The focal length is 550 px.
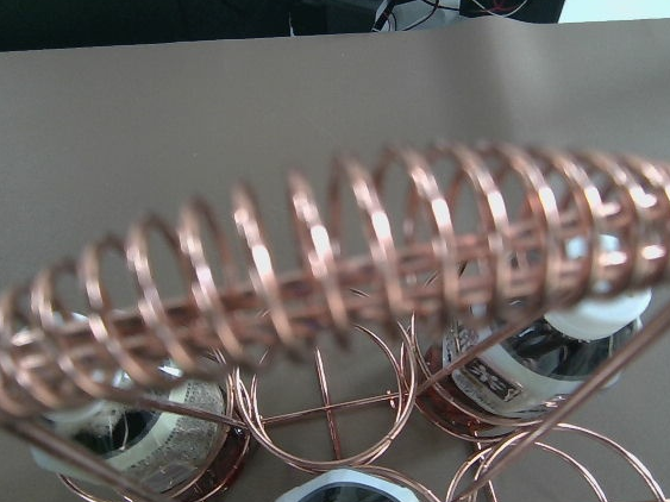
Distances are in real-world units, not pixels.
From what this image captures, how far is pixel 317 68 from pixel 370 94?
0.055 metres

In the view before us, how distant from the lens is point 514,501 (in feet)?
1.109

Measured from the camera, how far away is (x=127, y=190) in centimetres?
43.3

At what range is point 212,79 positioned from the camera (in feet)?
1.589

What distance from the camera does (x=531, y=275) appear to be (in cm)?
7.2

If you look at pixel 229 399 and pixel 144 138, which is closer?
pixel 229 399

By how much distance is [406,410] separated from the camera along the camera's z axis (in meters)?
0.254

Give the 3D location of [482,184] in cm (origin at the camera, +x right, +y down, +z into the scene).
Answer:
(2.2, -1.0, 8.3)

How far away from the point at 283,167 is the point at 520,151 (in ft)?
0.626

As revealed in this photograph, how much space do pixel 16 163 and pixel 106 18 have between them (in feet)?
0.599

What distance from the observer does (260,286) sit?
2.77 inches

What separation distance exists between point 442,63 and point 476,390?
33.6cm

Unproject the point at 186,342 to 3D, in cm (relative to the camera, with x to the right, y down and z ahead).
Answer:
(-1.8, 1.1, 6.7)

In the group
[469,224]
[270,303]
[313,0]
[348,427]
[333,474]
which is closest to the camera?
[270,303]

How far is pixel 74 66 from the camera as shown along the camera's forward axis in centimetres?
49.1

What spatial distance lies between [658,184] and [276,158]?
15.25 inches

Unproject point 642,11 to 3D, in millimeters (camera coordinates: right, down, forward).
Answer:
(370, -289, 674)

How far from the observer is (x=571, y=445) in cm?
35.2

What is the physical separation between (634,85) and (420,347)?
0.316 metres

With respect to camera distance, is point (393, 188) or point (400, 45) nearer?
point (393, 188)

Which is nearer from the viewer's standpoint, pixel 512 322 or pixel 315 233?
pixel 315 233

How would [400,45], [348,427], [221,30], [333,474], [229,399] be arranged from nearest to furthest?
[333,474] → [229,399] → [348,427] → [400,45] → [221,30]

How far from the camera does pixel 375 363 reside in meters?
0.375
